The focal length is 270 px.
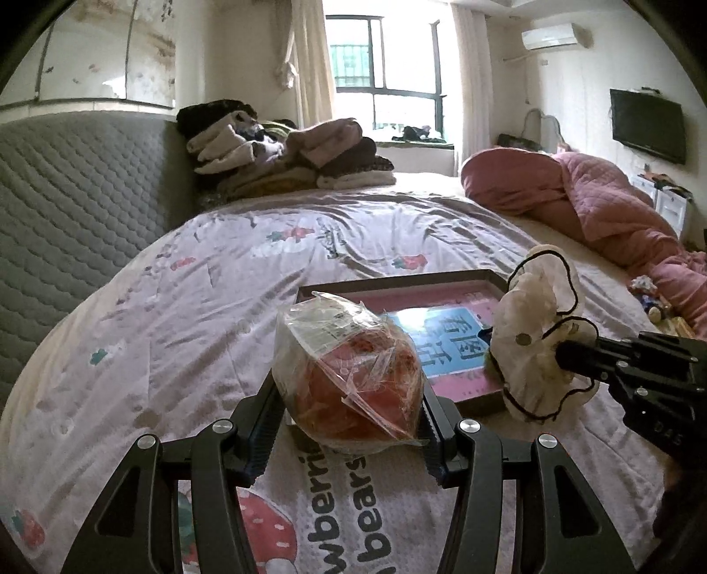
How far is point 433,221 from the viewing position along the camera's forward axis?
2.167 ft

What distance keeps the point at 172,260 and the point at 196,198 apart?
764mm

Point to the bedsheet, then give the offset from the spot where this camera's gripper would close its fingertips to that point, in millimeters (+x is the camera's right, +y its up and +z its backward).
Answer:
(199,309), offset (-234, 24, -253)

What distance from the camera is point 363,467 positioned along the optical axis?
18.6cm

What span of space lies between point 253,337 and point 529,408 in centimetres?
30.2

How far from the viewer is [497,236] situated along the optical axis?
1.927 ft

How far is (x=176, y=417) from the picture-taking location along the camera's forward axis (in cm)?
22.0

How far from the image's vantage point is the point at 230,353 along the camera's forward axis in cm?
30.1

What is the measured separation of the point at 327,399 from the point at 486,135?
131.63 inches

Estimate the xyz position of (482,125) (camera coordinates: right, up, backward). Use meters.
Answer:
(1.480, 1.965, -2.290)

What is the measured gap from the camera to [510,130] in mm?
2365

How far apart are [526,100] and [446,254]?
11.127 feet

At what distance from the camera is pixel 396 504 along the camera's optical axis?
154 mm

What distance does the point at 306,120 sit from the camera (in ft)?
7.08

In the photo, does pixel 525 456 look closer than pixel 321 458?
Yes

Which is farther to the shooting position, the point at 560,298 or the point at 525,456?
the point at 560,298

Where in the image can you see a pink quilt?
[588, 203]

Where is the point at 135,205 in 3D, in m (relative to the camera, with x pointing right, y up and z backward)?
(-0.740, 0.337, -0.686)

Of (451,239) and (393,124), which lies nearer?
(451,239)
